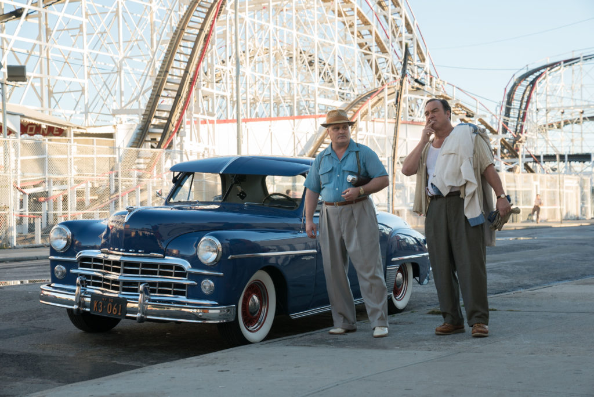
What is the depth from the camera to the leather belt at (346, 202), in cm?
880.0
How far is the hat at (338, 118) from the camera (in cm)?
877.0
